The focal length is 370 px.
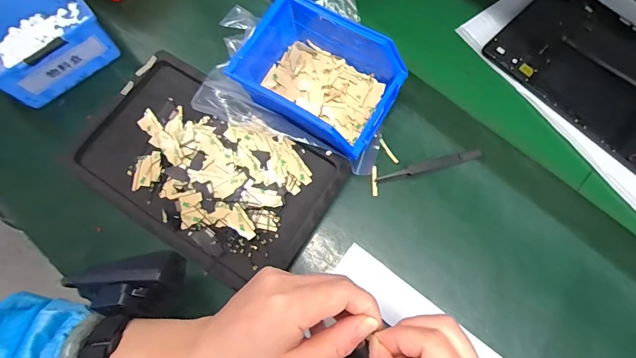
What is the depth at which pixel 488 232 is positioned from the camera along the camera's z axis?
35.2 centimetres

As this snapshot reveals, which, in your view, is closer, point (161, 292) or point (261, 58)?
point (161, 292)

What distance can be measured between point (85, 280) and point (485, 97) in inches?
16.51

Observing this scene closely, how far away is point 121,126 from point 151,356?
0.262 metres

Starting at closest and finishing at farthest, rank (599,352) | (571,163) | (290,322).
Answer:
(290,322)
(599,352)
(571,163)

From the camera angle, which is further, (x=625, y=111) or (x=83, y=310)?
(x=625, y=111)

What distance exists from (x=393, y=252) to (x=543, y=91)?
254mm

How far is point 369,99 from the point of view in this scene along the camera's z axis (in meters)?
0.386

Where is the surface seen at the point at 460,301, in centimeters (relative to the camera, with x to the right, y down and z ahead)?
(13.4, 11.5, 34.5)

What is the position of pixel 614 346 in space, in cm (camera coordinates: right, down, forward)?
(26.7, 15.1, 32.6)

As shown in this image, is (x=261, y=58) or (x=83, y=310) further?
(x=261, y=58)

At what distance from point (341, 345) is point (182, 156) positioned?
0.255 metres

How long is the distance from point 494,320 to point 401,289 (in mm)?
89

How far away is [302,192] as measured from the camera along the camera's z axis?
1.210ft

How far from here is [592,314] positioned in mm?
334

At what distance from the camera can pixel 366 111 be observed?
1.262ft

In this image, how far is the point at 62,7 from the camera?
20.07 inches

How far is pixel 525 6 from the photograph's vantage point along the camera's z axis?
440mm

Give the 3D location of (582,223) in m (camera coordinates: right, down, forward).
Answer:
(0.259, 0.043, 0.354)

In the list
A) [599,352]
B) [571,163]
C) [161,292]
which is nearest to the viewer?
[161,292]

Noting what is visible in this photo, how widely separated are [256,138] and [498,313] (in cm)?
28.7

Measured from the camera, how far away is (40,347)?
258mm

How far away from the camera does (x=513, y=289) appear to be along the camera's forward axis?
1.126 feet
